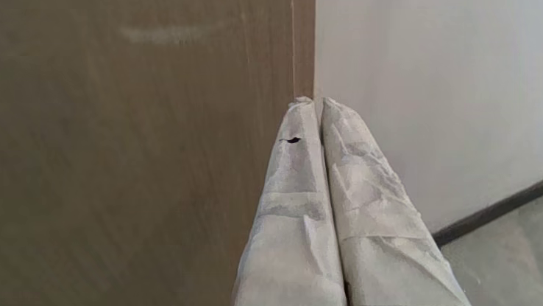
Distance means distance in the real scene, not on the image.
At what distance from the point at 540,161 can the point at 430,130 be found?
0.364 meters

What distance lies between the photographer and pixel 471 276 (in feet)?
2.696

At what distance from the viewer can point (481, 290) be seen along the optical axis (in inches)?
31.69

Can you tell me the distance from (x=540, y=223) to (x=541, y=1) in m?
0.521

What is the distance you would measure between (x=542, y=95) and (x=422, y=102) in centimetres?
23.4

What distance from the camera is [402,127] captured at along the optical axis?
1.819 feet

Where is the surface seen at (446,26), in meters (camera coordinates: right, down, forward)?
(0.172, -0.123, 0.464)

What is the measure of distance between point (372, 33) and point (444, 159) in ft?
0.966

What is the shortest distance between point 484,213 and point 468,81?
1.350ft

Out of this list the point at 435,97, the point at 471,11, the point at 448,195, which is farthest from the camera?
the point at 448,195

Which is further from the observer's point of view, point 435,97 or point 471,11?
point 435,97

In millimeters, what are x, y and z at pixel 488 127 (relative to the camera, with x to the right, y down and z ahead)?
(295, -34, 648)

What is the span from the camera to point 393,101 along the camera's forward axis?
0.511 m

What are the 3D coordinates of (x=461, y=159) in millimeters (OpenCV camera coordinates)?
(270, 9, 679)

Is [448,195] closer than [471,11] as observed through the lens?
No

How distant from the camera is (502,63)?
55.2cm

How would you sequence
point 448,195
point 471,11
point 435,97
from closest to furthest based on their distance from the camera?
1. point 471,11
2. point 435,97
3. point 448,195

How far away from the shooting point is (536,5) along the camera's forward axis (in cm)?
50.1

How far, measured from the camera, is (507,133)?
0.685 m

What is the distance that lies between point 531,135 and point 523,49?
227 mm

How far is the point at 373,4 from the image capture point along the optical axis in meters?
0.405

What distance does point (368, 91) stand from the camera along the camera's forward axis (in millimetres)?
481
